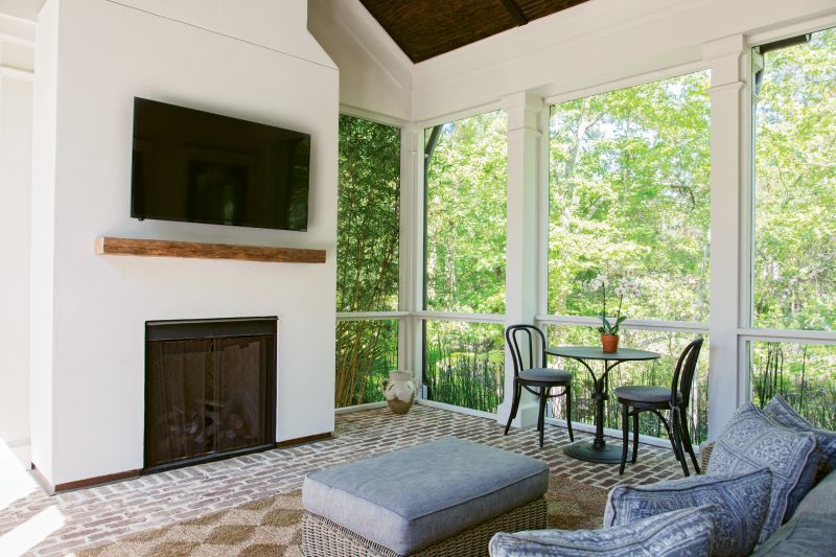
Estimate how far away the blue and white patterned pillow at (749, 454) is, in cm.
145.9
